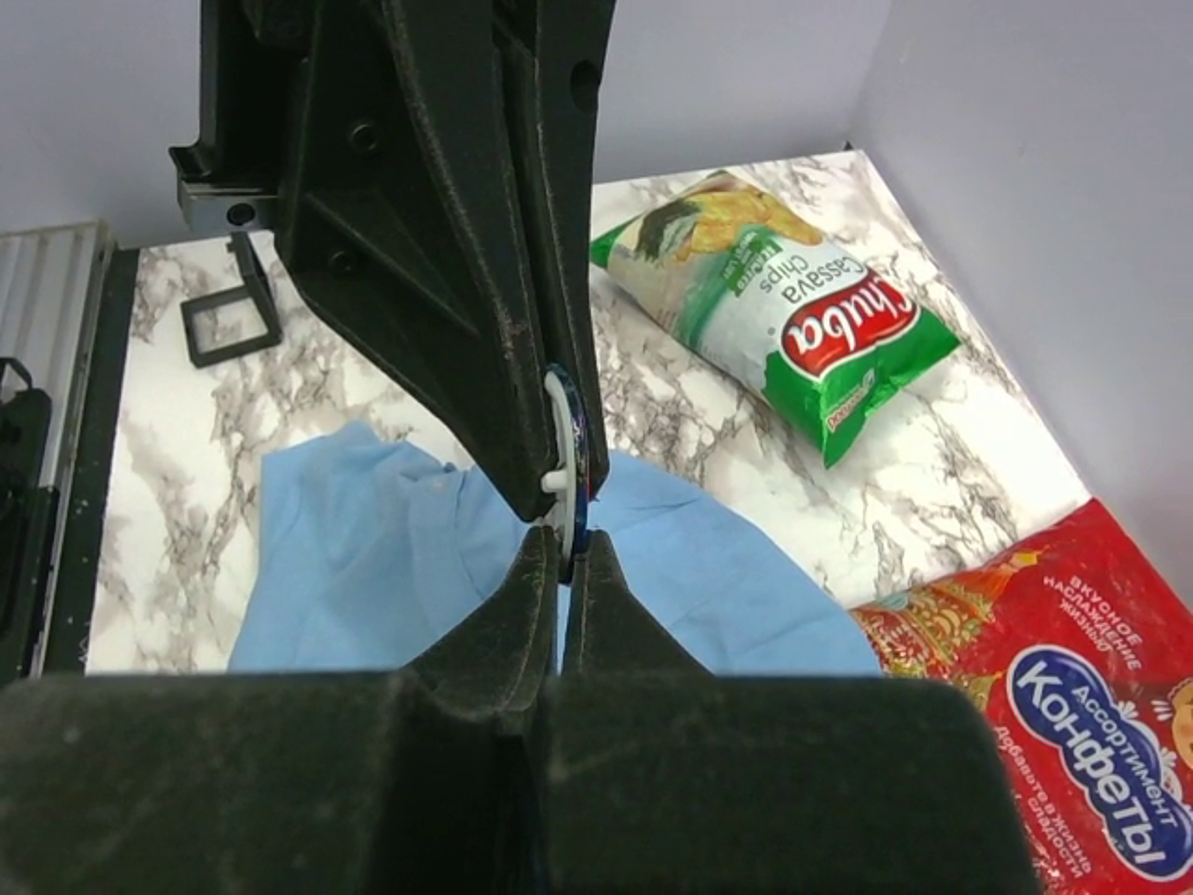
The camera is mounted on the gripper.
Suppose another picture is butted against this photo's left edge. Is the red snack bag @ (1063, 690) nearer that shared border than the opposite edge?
no
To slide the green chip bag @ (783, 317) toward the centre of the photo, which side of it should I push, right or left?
right
